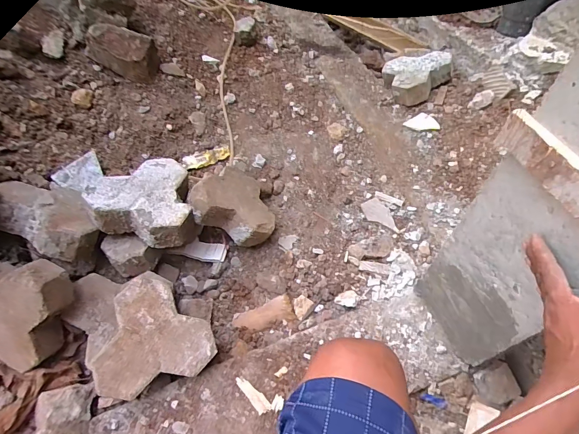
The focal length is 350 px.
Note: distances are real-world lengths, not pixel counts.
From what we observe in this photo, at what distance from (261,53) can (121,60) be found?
18.01 inches

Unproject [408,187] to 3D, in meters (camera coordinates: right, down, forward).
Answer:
(0.304, -0.075, 0.905)

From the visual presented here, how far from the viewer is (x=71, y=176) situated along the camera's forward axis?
827 millimetres

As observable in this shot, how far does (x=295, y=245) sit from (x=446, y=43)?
0.92m

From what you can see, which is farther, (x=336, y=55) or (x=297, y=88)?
(x=336, y=55)

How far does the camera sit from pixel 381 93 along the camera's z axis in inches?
44.53

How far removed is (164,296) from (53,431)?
11.58 inches

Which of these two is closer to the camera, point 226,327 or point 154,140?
point 226,327

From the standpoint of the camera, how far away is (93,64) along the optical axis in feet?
3.55

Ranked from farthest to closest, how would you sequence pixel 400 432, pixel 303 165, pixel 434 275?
pixel 303 165 > pixel 434 275 > pixel 400 432

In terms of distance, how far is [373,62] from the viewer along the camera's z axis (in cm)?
129.4

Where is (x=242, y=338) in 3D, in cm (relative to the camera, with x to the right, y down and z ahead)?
(-9.7, 25.2, 73.6)

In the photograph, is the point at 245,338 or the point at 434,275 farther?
the point at 245,338

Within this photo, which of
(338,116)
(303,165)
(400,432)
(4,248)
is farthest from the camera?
(338,116)

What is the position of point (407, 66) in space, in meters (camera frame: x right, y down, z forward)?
(0.370, -0.470, 1.112)

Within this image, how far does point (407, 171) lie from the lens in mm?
939

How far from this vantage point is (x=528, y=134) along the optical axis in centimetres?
36.8

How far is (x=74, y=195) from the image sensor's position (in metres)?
0.76

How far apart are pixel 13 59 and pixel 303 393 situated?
115.8 centimetres

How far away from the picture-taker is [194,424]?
24.48 inches

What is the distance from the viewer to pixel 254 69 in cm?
117.4

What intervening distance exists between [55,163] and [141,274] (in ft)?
1.29

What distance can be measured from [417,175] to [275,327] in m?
0.53
